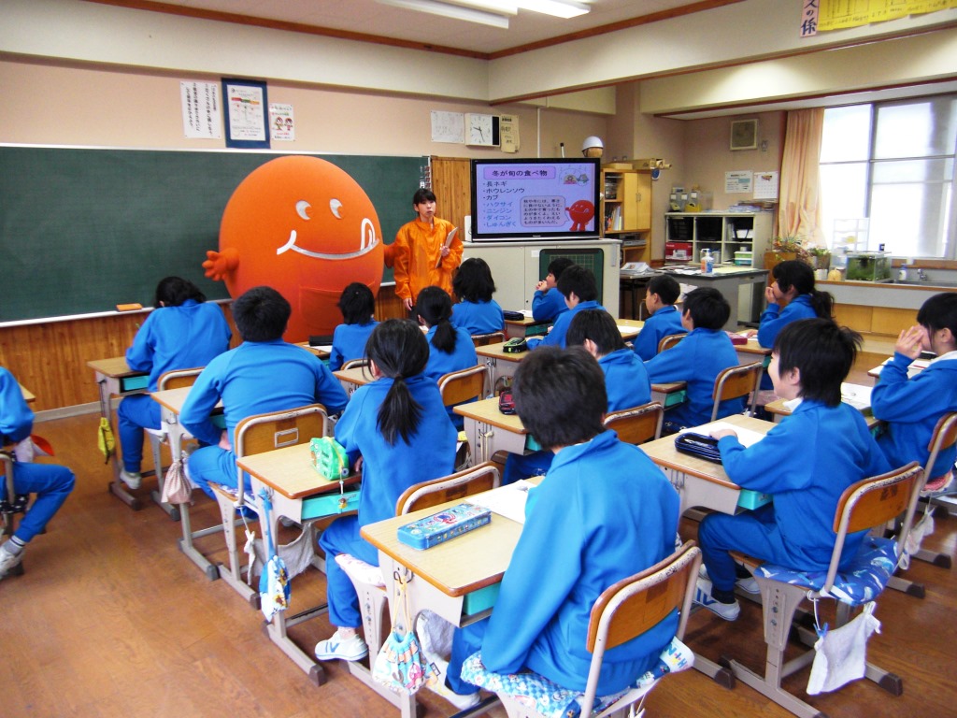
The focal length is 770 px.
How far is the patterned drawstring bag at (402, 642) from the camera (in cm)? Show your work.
Edge pixels: (404, 577), (378, 683)
Real span ≈ 25.3 cm
Apparent span = √((404 − 378)² + (683 − 577)²) = 109 px
Distance = focal length × real span / apparent span = 770 × 25.3 / 109 = 178.7 cm
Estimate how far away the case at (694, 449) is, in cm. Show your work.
Edge pixels: (674, 440), (719, 453)
Real span ≈ 14.7 cm
Apparent span = √((719 − 674)² + (453 − 440)²) = 47 px
Distance = focal length × real span / apparent span = 770 × 14.7 / 47 = 240.8 cm
